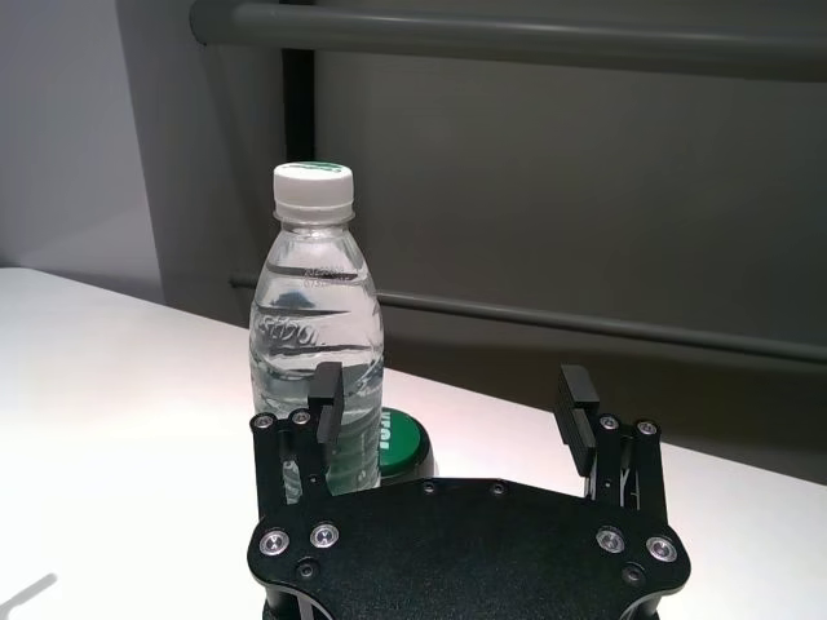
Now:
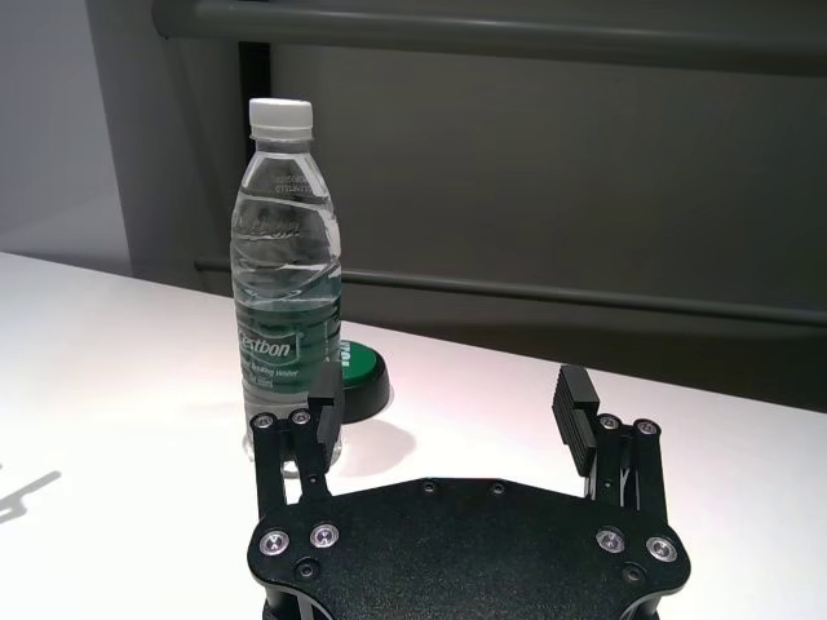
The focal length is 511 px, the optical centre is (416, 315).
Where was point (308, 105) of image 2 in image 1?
[345, 176]
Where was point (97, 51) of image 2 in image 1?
[128, 63]
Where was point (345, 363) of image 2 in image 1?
[385, 443]
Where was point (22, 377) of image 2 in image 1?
[32, 433]
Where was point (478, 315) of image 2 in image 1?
[526, 339]
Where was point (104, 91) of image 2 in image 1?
[134, 106]
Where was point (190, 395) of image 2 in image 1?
[209, 467]
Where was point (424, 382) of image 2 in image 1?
[472, 459]
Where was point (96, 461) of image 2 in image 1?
[96, 559]
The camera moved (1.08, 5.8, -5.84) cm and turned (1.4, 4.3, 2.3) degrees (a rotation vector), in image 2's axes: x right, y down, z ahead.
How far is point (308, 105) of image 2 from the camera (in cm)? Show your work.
Match in image 1: (345, 176)
Lens distortion: small
Without the rotation = (345, 176) rotated by (-1.4, -4.3, -2.3) degrees = (301, 191)
Shift in y = 191 - 105 = 86 px
Pixels from centre = 191 - 315 = -124 px
Depth = (focal length · move down - pixels from centre · move ahead) / shift = (511 · 5.8 - (-124) · (-5.84)) / 86 = (2963.8 - 724.16) / 86 = 2239.64 / 86 = 26.0 cm
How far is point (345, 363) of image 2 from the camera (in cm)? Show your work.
Match in image 1: (385, 443)
Lens distortion: small
Without the rotation = (385, 443) rotated by (-1.4, -4.3, -2.3) degrees = (351, 459)
Shift in y = 459 - 363 = 96 px
Pixels from centre = 459 - 315 = 144 px
Depth = (focal length · move down - pixels from centre · move ahead) / shift = (511 · 5.8 - 144 · (-5.84)) / 96 = (2963.8 - (-840.96)) / 96 = 3804.76 / 96 = 39.6 cm
